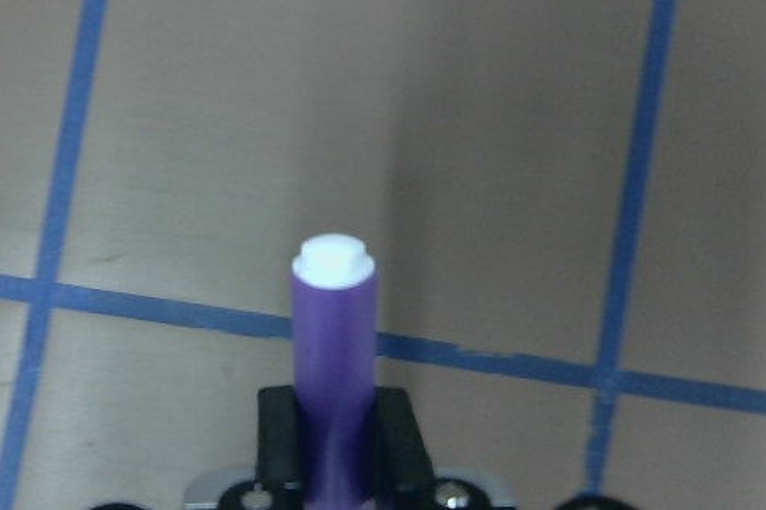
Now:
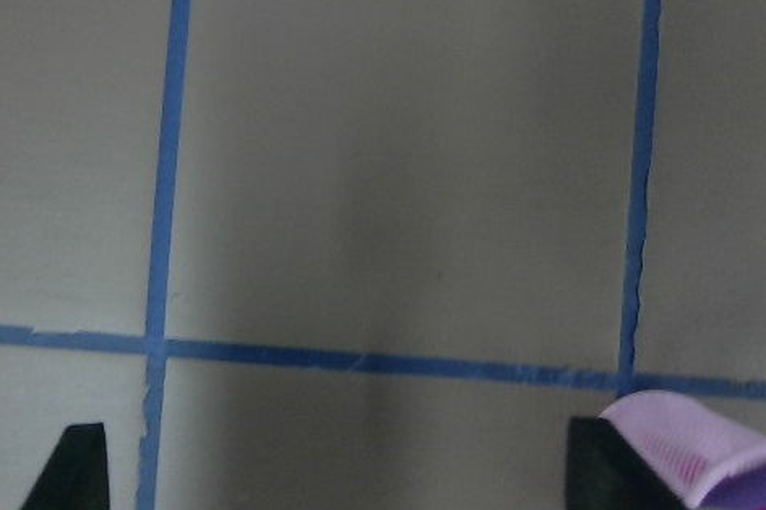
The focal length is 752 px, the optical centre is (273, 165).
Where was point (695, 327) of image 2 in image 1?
out of view
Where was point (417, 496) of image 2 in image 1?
out of view
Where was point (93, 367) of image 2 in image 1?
[538, 397]
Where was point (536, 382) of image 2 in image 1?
out of view
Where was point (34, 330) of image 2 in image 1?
[469, 346]
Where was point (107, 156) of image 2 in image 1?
[568, 140]
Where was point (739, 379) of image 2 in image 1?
out of view
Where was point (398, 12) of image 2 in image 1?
out of view
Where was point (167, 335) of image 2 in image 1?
[631, 363]
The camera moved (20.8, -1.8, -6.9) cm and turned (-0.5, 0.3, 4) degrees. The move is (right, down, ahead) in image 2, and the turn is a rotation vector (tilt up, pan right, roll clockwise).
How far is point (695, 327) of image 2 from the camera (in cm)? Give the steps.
Same point in image 1: out of view, so can't triangulate
Depth by eye ≈ 38.8 cm
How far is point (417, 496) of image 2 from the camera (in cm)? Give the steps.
Same point in image 1: out of view, so can't triangulate
Depth by eye ≈ 38.5 cm
